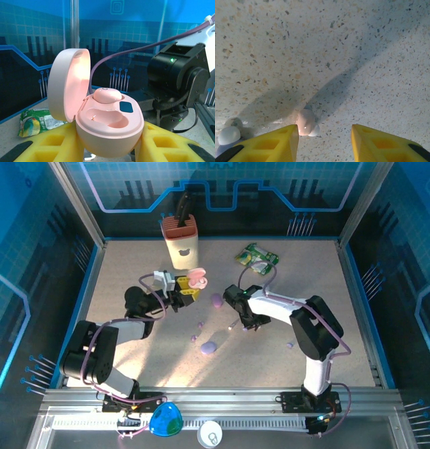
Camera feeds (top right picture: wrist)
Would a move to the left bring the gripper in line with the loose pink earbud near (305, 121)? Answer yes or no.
Yes.

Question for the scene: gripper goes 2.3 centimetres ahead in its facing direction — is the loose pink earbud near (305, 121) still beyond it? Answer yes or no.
No.

